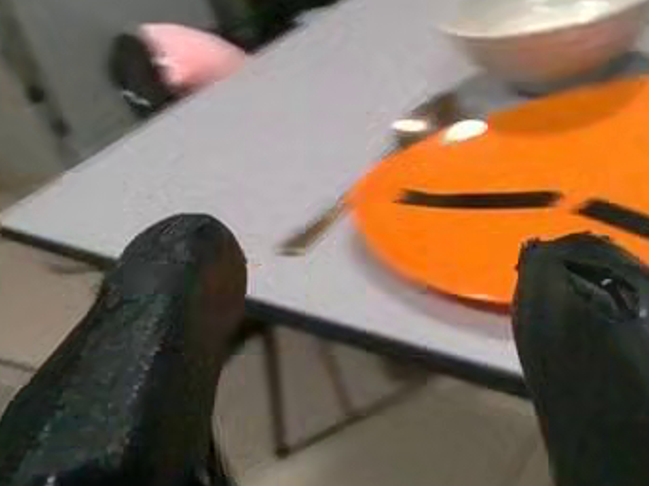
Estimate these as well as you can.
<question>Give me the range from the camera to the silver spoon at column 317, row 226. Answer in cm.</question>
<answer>I'd say 49.0 cm.</answer>
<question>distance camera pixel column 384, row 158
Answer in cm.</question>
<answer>Estimated at 53.9 cm.</answer>
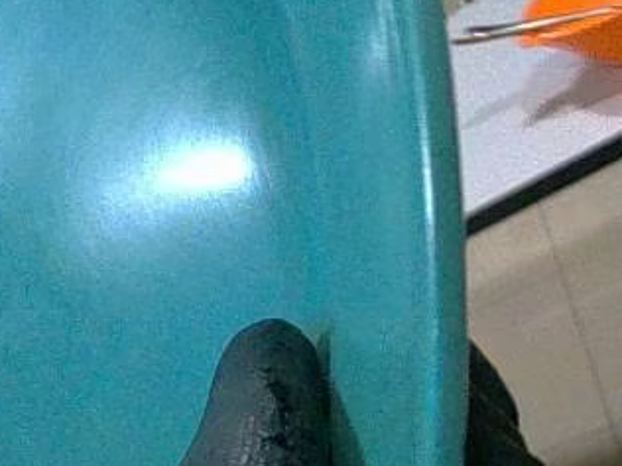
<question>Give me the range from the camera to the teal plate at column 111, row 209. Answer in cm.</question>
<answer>I'd say 12.3 cm.</answer>
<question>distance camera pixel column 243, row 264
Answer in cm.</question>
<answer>Estimated at 10.4 cm.</answer>
